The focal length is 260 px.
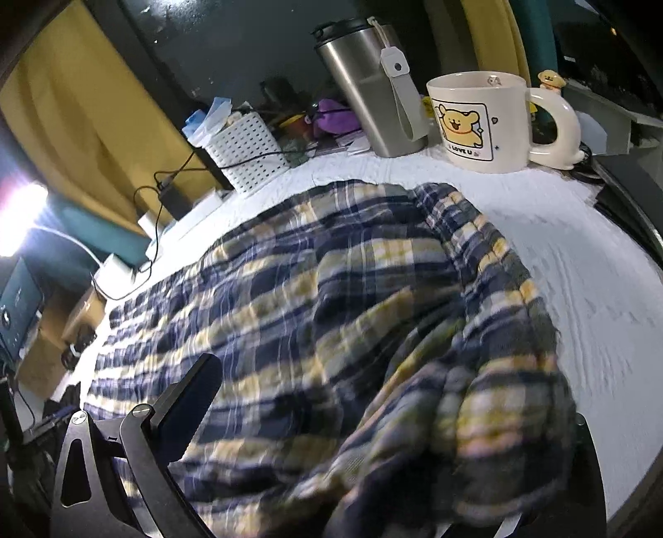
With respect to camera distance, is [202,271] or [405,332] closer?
[405,332]

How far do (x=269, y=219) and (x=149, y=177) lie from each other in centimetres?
39.0

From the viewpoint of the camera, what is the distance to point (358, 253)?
0.137m

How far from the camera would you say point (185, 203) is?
0.412 m

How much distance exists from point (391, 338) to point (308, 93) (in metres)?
0.504

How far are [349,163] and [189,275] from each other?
0.229 m

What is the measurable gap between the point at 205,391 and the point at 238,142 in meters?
0.352

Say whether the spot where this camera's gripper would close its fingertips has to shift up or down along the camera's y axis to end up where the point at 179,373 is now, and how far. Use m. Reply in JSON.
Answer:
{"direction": "down", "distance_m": 0.033}

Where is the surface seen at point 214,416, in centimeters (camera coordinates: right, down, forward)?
(-6.8, 7.9, 12.6)

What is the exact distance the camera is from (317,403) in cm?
10.9

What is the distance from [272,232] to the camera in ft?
0.614

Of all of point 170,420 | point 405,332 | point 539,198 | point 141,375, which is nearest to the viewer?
point 170,420

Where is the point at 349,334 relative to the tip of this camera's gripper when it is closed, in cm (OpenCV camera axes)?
(0.8, -1.4, -1.6)

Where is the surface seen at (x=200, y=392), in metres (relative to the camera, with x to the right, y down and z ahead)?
(-0.051, 0.043, 0.085)

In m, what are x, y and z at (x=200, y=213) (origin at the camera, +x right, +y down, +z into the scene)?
(-0.241, -0.132, 0.421)

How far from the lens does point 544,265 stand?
11.2cm

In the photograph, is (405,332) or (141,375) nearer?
(405,332)

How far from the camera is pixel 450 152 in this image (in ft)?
0.662

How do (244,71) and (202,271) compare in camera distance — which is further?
(244,71)

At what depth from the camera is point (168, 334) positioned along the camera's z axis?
0.203 metres

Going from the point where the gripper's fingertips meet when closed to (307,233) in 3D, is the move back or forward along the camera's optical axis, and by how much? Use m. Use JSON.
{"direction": "forward", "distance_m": 0.042}

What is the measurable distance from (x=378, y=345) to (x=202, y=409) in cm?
7.8

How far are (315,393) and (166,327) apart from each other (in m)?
0.184

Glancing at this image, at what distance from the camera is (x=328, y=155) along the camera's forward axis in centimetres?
34.3

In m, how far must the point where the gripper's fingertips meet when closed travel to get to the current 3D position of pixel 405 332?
0.042

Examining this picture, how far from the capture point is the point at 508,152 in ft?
0.512

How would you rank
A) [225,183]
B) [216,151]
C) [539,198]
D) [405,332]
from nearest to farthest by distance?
[405,332] < [539,198] < [216,151] < [225,183]
